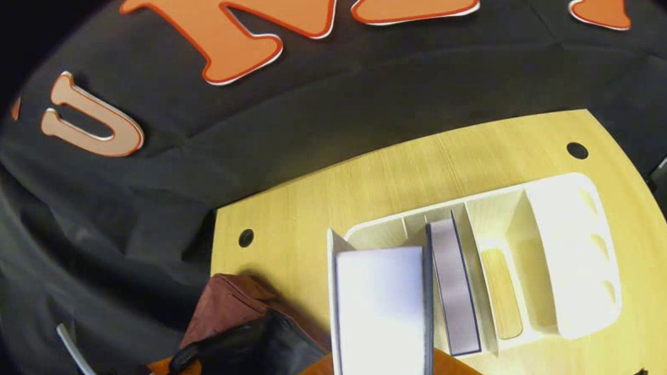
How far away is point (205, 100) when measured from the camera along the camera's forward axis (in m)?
0.374

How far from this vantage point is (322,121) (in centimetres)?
47.8

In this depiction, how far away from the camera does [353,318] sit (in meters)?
0.091

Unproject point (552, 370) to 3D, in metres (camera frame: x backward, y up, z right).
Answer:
(-0.231, -0.324, 0.355)

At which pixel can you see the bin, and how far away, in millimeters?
(577,258), 214 millimeters

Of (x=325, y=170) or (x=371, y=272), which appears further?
(x=325, y=170)

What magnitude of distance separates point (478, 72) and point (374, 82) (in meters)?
0.168

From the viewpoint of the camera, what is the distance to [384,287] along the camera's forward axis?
95mm

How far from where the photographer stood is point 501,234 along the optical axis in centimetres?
38.1

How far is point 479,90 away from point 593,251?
13.79 inches

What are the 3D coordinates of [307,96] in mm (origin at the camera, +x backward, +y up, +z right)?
(-409, 165, -45)

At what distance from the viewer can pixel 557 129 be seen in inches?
19.13

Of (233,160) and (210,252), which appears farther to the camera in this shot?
(210,252)

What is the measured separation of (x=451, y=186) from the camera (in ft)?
1.731

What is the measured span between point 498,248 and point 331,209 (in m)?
0.370

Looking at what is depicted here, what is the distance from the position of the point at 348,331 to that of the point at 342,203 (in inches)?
20.79

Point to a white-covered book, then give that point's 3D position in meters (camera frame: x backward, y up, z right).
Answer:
[379,334], at (-0.087, -0.063, 0.016)

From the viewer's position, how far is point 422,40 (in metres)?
0.301

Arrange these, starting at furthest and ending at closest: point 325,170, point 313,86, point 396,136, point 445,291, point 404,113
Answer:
point 325,170 > point 396,136 > point 404,113 > point 313,86 > point 445,291
